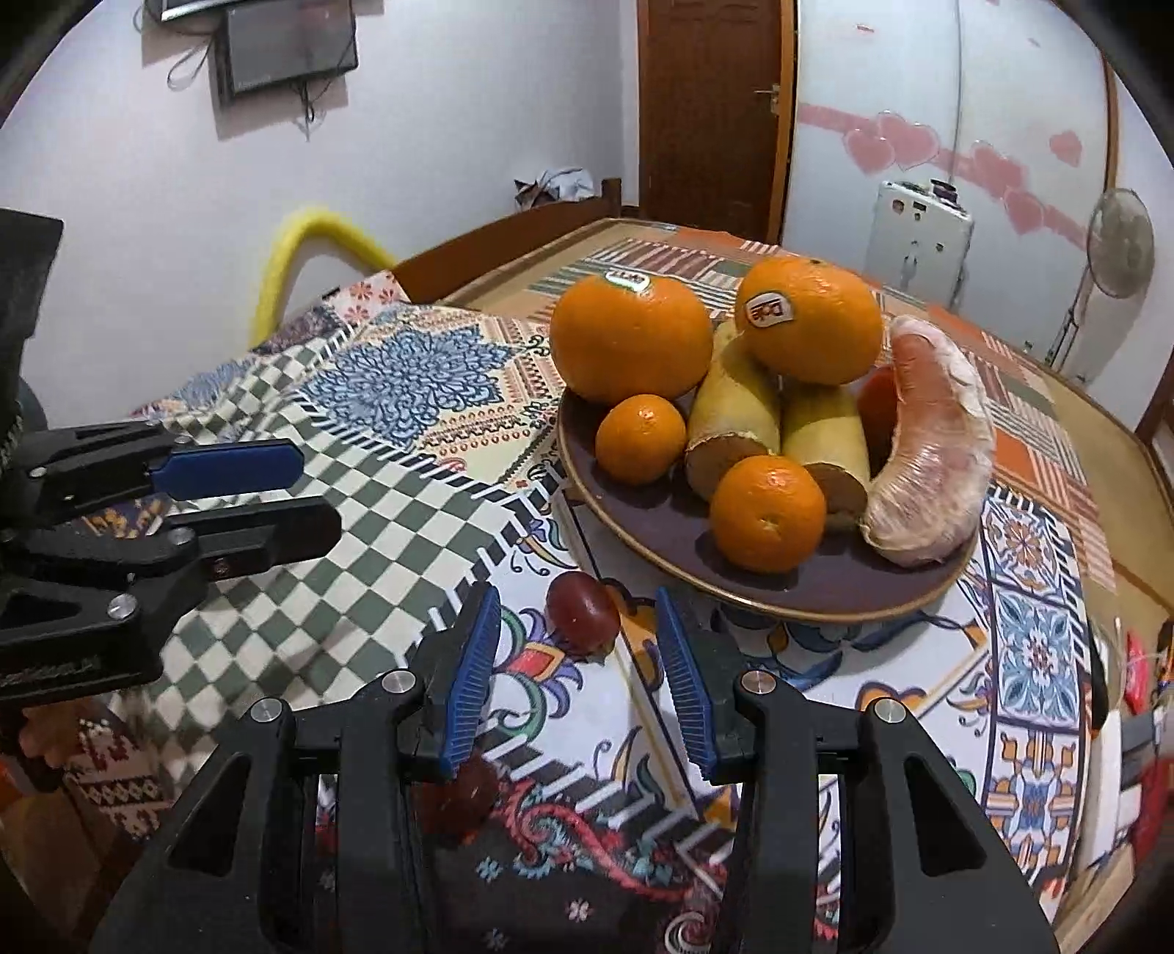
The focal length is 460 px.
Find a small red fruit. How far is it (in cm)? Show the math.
Location: (584, 613)
Edge pixels: (544, 615), (620, 615)
Span in the image = 620 − 544 = 76 px
Real span ≈ 2.4 cm
Distance = focal length × real span ÷ span in the image = 460 × 2.4 ÷ 76 = 14.5 cm
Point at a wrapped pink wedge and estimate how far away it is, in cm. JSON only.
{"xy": [932, 456], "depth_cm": 13.0}
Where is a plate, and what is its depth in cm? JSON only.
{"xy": [808, 588], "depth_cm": 13.0}
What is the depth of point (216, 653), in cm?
13.0
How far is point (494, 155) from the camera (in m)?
1.442
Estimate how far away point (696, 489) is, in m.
0.163
